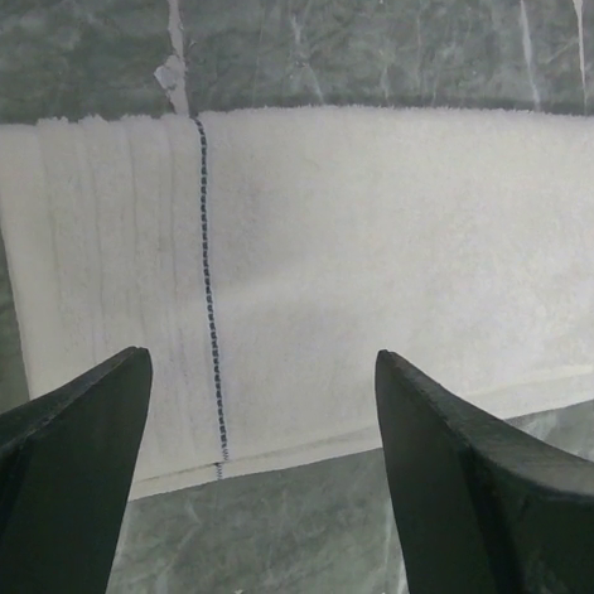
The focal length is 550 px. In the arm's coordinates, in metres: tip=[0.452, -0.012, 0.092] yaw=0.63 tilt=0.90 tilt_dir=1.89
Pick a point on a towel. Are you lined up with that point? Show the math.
Towel: pixel (569, 254)
Where the gripper would land, going straight down: (197, 327)
Offset right in the image ≈ 0.209 m
Offset up in the image ≈ 0.036 m
Image right, in the arm's axes = (cos(yaw), sin(yaw)) = (cos(0.63), sin(0.63)) = (0.808, 0.589)
Image up, in the arm's axes = (-sin(yaw), cos(yaw)) = (-0.589, 0.808)
Move = offset right × image right + offset up × image up = 0.209 × (0.808, 0.589) + 0.036 × (-0.589, 0.808) = (0.148, 0.152) m
Goal = tip + move = (0.452, -0.012) + (0.148, 0.152) = (0.600, 0.140) m
Distance to move = √(0.148² + 0.152²) = 0.212 m
Lined up (within 0.02 m)? 0.212 ≥ 0.02, so no
